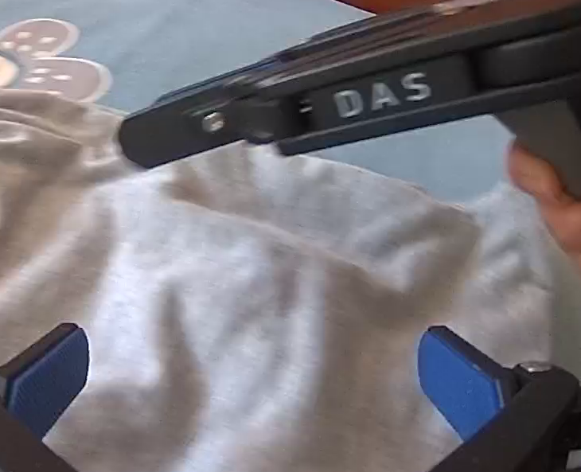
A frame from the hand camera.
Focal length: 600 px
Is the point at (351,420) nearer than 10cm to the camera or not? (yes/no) no
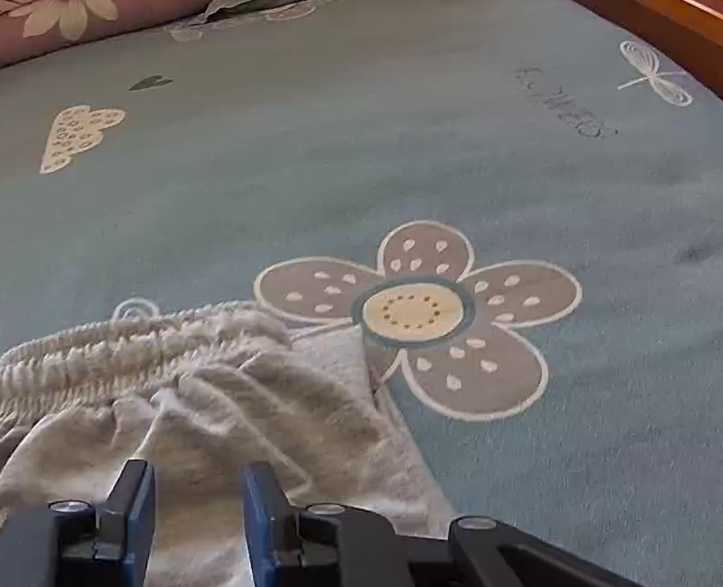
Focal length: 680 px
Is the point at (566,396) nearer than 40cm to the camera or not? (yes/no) yes
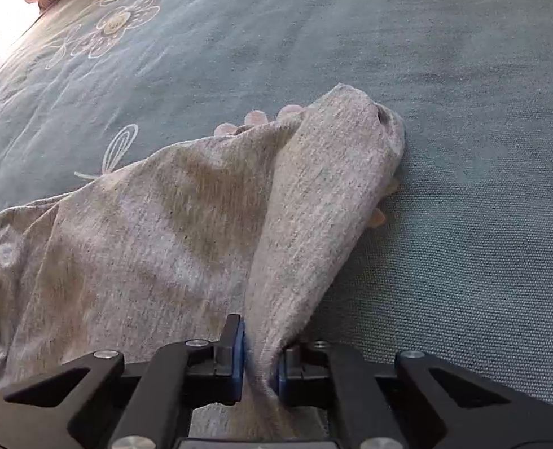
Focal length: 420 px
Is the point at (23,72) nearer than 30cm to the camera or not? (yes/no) no
